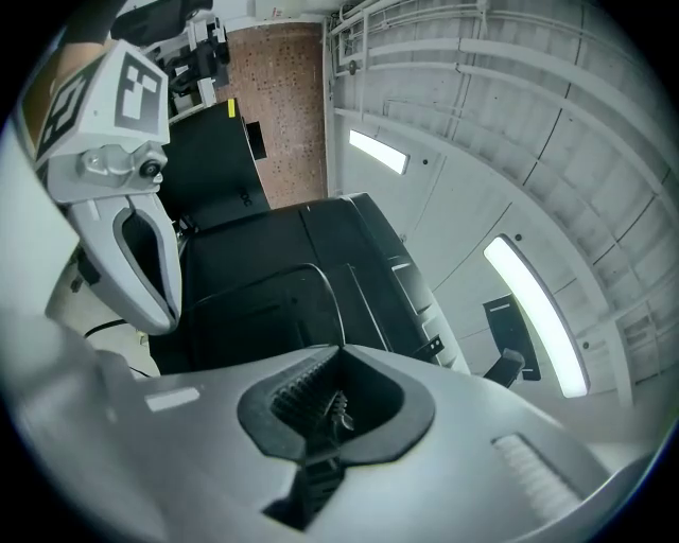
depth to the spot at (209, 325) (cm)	24.6
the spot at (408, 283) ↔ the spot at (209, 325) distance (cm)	45.1
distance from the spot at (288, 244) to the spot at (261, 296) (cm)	13.5
